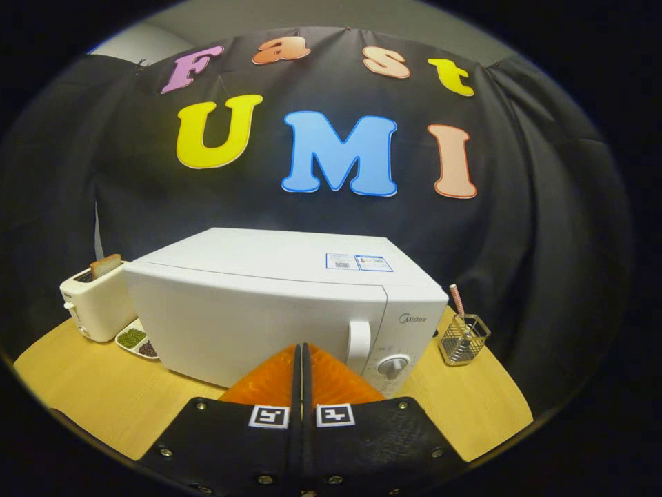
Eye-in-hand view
the spot at pixel column 222, row 289 depth (from camera) (mm) ... 199
dist the microwave at column 270, row 310 to the spot at pixel column 234, row 297 (mm) ... 38
range to the microwave at column 270, row 310 (mm) ... 205
estimated depth of the spot at pixel column 167, row 226 (mm) ... 644
range to the spot at pixel column 469, row 130 (mm) ... 588
depth offset the spot at pixel column 234, row 297 relative to the spot at pixel column 323, row 373 (mm) ... 96
nearer item, the spot at pixel column 214, row 368 vs the spot at pixel column 248, row 219 ... spot at pixel column 214, row 368
